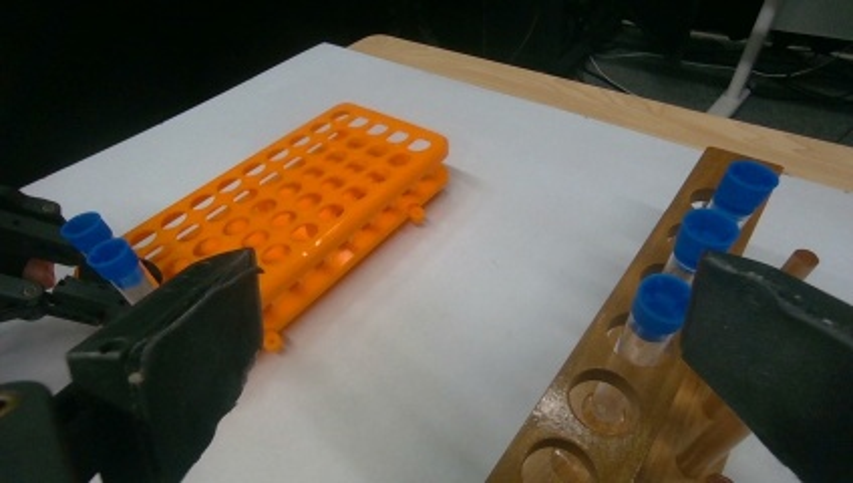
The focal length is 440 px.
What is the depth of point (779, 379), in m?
0.067
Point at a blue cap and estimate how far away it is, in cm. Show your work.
Location: (662, 298)
Opposite edges: (660, 274), (660, 339)
Size in the image = 339 - 274 = 65 px
True size ≈ 1.9 cm
Depth = focal length · true size / size in the image = 440 · 1.9 / 65 = 12.9 cm
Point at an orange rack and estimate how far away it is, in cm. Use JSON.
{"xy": [308, 204], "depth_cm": 30.1}
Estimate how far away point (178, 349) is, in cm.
6.1
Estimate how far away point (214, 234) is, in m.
0.283
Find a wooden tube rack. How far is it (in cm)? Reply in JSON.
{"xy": [566, 447], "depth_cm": 13.8}
